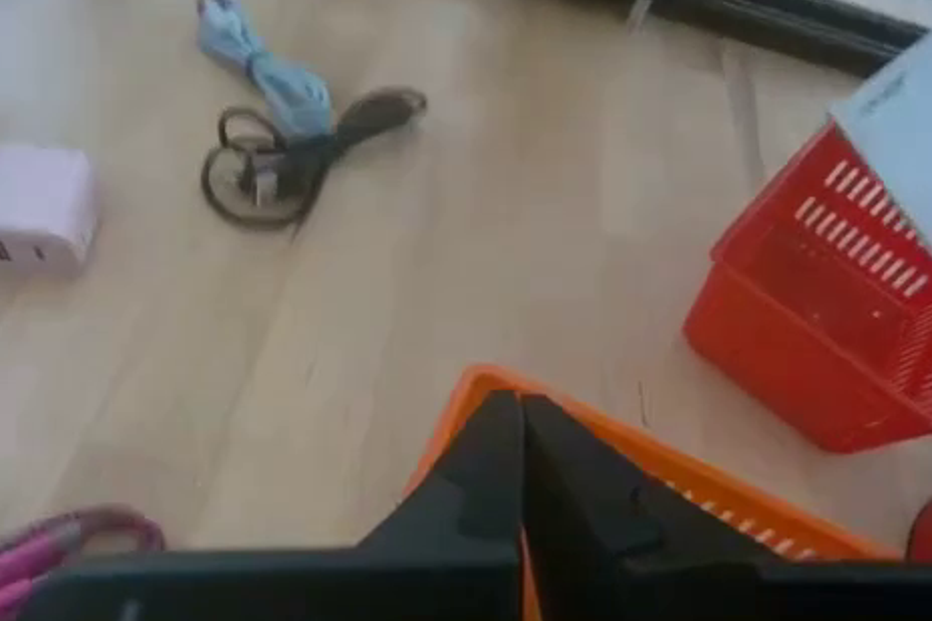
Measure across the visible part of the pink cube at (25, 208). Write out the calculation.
Real size ≈ 5.1 cm
Opposite edges: (19, 274), (31, 146)
Size in the image = sqrt((31 - 19)^2 + (274 - 146)^2) = 129 px
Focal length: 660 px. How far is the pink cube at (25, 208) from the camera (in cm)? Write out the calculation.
Depth = focal length * real size / size in the image = 660 * 5.1 / 129 = 26.1 cm
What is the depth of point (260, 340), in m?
0.26
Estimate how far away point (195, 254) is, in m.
0.28
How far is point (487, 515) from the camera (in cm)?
6.7
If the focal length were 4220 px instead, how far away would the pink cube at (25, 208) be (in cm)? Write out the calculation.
Depth = focal length * real size / size in the image = 4220 * 5.1 / 129 = 166.8 cm
